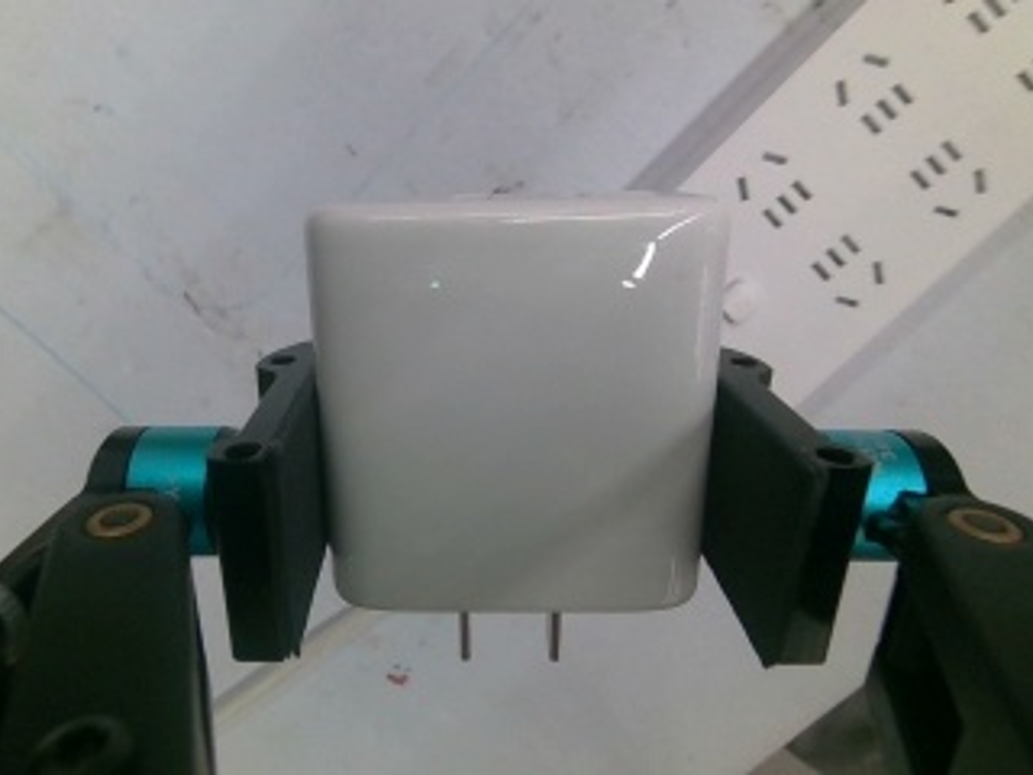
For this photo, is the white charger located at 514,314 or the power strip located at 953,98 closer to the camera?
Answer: white charger
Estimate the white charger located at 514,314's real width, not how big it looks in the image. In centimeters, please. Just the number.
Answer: 5.0
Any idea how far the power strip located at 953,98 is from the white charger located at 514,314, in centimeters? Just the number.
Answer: 22.5
